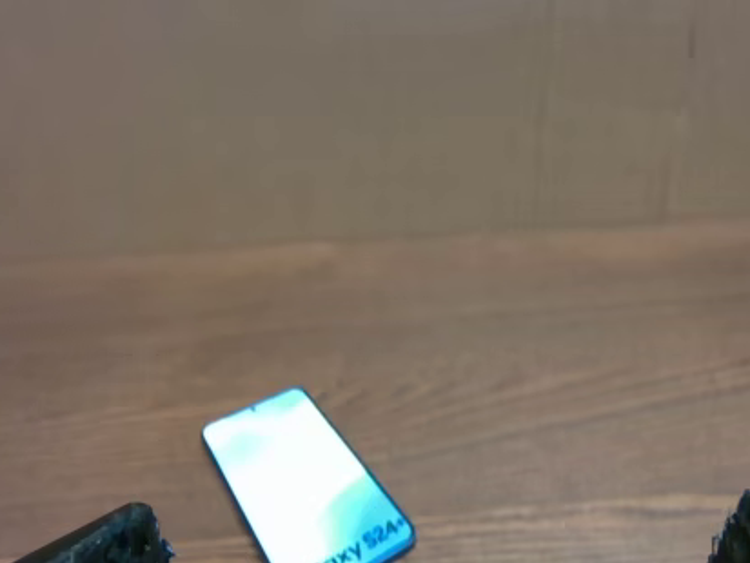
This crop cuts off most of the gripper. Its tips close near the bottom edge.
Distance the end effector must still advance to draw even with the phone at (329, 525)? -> Around 174 mm forward.
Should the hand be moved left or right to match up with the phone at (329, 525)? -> Left.
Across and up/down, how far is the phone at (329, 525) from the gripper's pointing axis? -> Move 67 mm left and 170 mm down.
